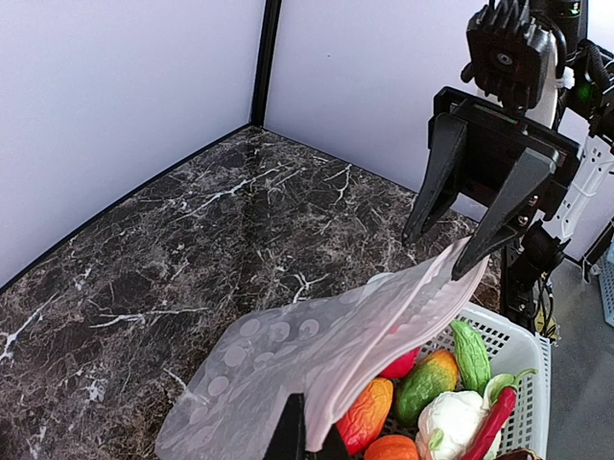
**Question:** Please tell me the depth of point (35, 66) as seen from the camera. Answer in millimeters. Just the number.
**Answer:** 312

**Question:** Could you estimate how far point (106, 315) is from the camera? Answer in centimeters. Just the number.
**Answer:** 39.0

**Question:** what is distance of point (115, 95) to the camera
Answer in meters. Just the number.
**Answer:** 0.471

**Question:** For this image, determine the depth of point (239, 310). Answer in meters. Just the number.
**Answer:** 0.443

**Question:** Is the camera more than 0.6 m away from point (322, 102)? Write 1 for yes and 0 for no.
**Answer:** 1

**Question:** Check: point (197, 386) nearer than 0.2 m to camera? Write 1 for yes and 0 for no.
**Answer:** 0

